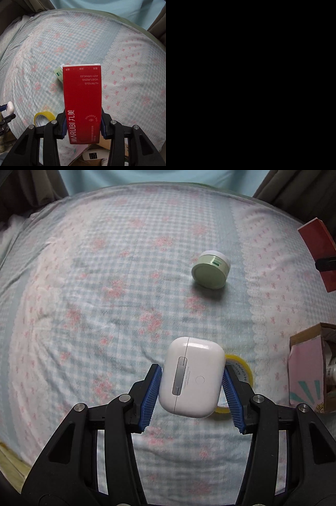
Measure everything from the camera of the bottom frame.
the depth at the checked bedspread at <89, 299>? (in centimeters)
26.8 cm.
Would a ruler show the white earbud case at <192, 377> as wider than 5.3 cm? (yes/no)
No.
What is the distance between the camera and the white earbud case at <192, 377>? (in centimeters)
9.9 cm.
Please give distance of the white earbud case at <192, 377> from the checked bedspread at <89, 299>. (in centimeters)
28.0 cm.
